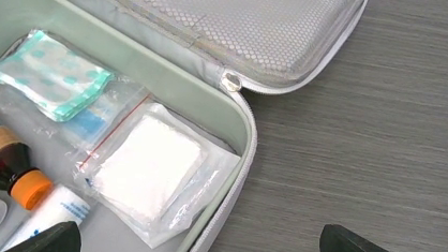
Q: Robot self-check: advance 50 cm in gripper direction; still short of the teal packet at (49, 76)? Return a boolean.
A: false
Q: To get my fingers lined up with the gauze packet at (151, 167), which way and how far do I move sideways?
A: 3.9 cm to the left
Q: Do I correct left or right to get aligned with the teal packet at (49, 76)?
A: left
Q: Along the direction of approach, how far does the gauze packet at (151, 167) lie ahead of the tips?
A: 13.9 cm
